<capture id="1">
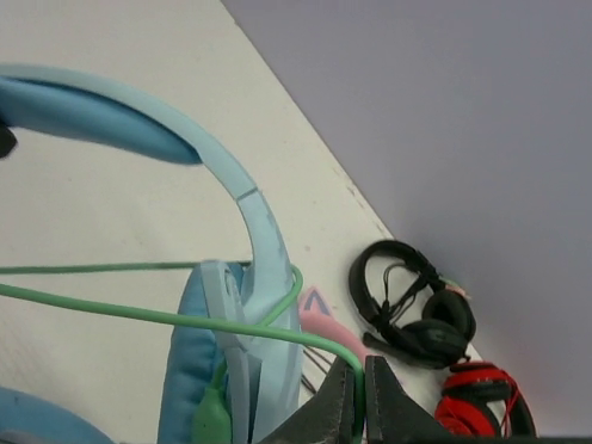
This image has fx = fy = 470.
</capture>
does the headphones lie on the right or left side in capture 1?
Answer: right
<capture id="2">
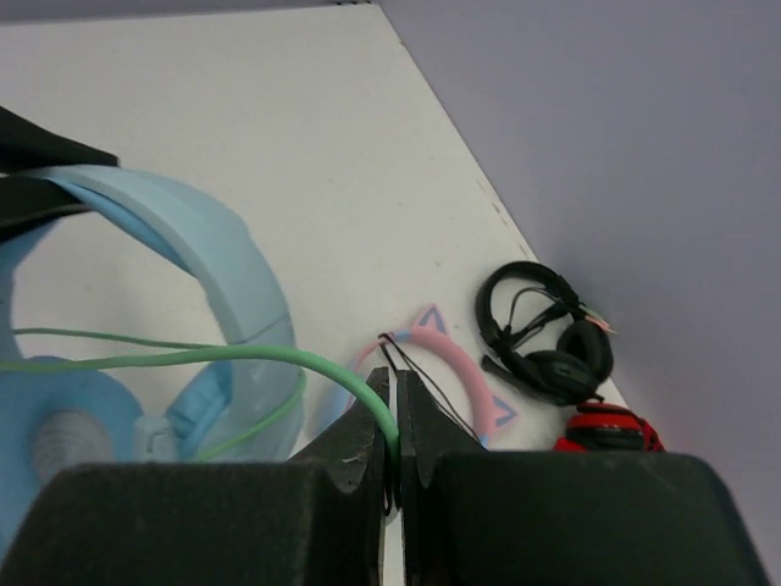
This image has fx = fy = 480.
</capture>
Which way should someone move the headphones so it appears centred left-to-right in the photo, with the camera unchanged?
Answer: left
